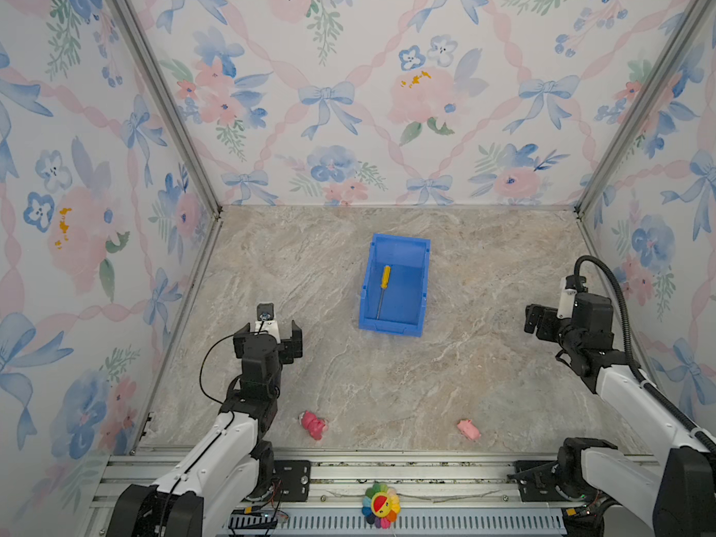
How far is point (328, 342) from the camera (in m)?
0.94
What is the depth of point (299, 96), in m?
0.98
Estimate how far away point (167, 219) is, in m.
1.01
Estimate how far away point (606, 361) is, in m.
0.61
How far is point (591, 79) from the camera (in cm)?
93.3
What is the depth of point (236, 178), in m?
1.18
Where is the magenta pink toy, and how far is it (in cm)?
(316, 427), 79.1 cm
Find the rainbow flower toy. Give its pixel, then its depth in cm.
(379, 496), 73.0 cm
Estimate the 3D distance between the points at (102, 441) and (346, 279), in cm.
62.2
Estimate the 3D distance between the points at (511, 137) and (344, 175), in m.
0.49
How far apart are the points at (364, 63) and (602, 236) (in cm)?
87.0
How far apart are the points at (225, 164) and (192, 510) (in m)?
0.92
